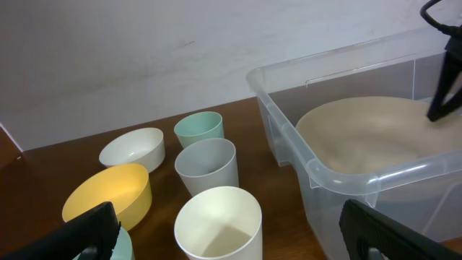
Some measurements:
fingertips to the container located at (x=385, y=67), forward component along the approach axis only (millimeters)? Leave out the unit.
327
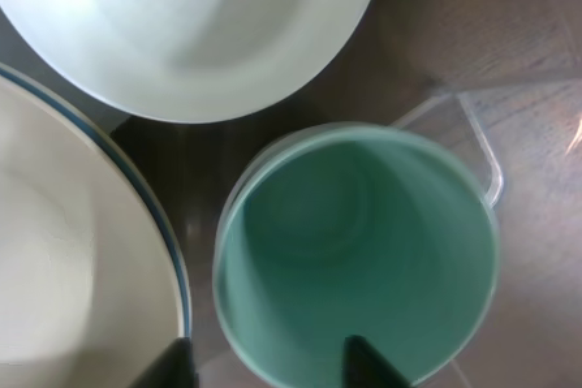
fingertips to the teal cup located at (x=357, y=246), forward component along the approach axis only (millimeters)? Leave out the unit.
112
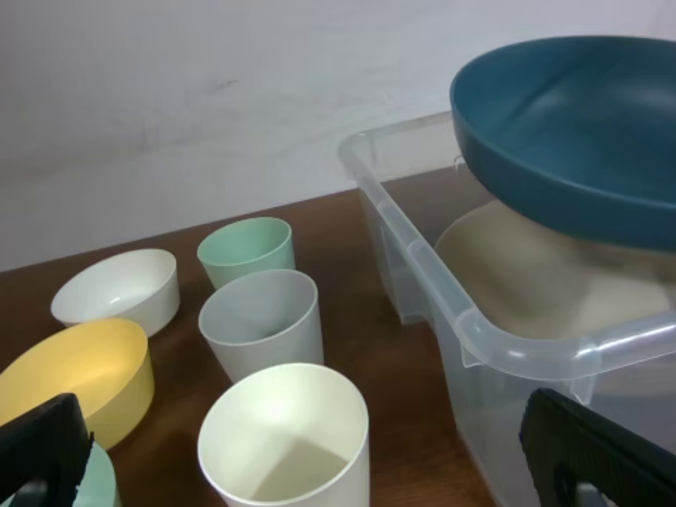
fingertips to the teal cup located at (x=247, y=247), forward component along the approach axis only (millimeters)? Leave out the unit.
290
